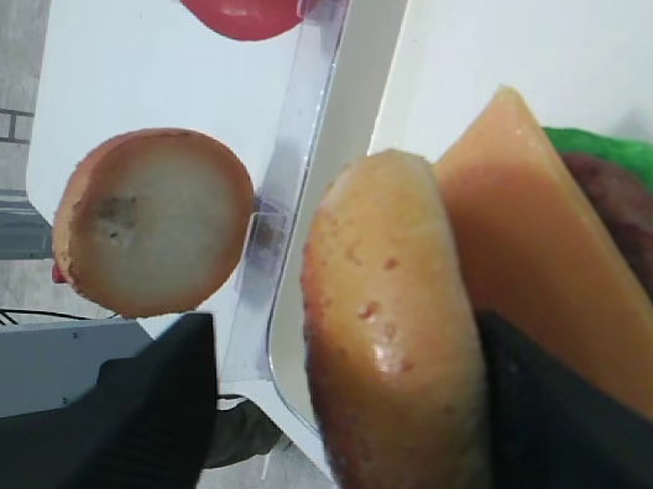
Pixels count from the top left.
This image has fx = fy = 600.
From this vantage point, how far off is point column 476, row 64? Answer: approximately 9.0 inches
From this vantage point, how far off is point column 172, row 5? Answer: approximately 16.4 inches
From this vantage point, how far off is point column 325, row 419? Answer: approximately 4.3 inches
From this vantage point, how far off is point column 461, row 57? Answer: approximately 9.2 inches
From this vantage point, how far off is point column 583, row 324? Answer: approximately 5.3 inches
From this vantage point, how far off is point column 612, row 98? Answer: approximately 7.5 inches
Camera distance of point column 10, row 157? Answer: approximately 129.4 inches
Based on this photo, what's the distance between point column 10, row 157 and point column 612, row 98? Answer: approximately 141.6 inches
